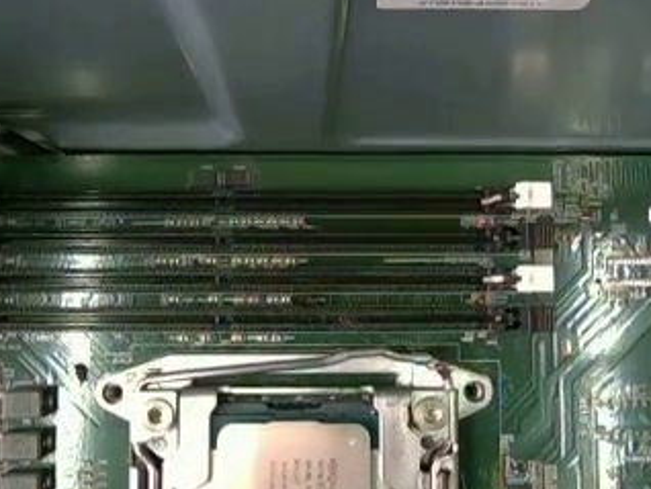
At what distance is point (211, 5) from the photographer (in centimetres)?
11.5

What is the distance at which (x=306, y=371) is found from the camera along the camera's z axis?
0.693 ft

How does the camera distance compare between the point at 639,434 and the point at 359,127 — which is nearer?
the point at 359,127

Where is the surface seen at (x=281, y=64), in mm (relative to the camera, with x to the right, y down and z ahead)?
(-8, -32, 144)

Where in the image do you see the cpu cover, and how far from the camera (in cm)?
(154,469), 20.5 cm

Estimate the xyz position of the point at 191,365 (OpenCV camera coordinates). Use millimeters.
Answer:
(-35, 31, 211)

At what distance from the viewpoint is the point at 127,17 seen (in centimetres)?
12.4

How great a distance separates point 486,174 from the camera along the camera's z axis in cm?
21.5

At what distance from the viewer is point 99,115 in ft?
0.632

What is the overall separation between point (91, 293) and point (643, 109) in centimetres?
14.2

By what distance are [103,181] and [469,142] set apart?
0.097 metres

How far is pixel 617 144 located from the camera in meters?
0.212

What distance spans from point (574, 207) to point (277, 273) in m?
0.082

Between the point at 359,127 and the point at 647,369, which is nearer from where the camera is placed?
the point at 359,127

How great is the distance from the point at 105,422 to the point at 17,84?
9.1cm

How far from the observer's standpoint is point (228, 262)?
0.213 metres

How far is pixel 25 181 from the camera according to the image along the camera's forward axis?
0.703ft
